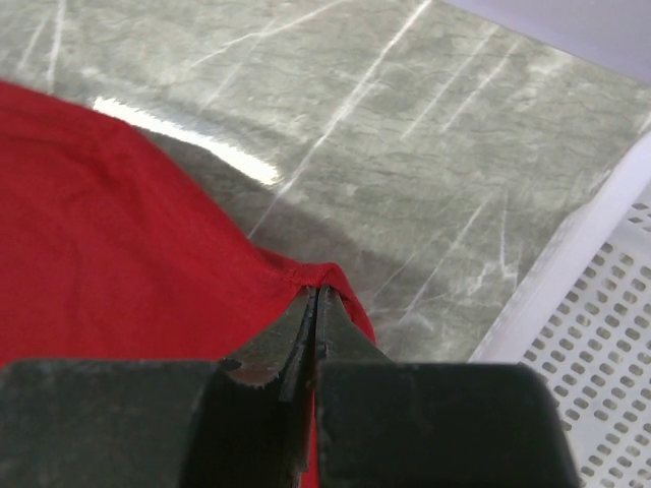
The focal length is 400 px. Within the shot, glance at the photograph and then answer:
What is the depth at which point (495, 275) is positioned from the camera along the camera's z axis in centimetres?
26.7

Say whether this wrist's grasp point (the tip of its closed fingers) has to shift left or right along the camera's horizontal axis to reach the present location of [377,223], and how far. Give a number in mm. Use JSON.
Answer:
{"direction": "right", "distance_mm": 35}

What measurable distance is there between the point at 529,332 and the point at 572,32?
0.197m

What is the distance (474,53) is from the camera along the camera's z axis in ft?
0.834

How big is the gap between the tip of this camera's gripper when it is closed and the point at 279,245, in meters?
0.131

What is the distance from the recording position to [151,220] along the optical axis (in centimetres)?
26.3

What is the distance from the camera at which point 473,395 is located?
32mm

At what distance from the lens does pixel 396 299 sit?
0.273m

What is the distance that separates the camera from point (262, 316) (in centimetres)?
26.2

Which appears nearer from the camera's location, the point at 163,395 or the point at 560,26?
the point at 163,395

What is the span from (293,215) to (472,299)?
134 millimetres

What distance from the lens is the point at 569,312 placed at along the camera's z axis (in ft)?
0.871

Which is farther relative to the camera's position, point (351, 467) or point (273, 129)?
point (273, 129)

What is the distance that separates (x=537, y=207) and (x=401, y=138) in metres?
0.100

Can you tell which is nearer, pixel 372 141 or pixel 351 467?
pixel 351 467

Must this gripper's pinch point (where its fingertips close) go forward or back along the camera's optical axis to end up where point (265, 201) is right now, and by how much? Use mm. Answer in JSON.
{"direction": "forward", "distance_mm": 124}

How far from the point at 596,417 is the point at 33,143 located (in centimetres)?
42.6

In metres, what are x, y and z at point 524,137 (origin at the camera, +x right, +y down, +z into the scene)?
(0.123, -0.067, 0.257)

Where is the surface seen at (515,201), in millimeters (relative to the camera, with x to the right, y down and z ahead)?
(119, -26, 262)

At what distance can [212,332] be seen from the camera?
0.891ft

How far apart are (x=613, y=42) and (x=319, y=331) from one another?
0.270 meters

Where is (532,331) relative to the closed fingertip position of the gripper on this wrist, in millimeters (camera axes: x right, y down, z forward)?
(89, 19, 18)

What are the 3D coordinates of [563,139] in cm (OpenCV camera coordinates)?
(14.8, -6.6, 25.6)

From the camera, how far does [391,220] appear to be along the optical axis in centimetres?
26.8

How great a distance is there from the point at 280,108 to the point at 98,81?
0.129 meters
